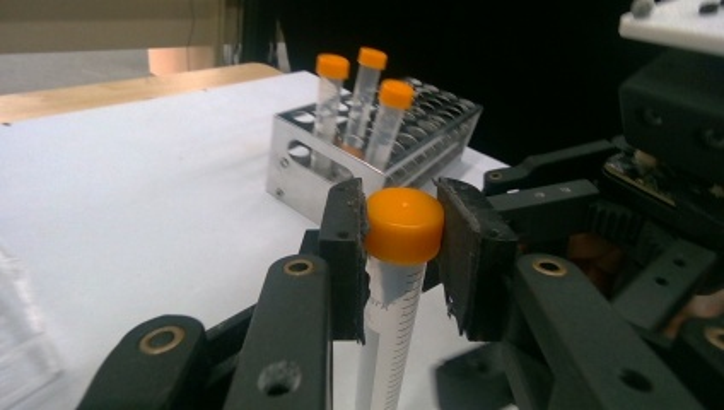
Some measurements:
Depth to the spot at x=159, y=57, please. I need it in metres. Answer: 1.962 metres
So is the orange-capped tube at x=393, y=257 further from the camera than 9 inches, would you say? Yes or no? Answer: No
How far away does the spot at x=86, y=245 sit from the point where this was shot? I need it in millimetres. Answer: 237 millimetres
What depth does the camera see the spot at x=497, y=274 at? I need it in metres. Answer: 0.077 metres
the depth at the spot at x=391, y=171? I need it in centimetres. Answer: 26.7 centimetres
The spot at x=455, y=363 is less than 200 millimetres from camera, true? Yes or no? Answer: Yes
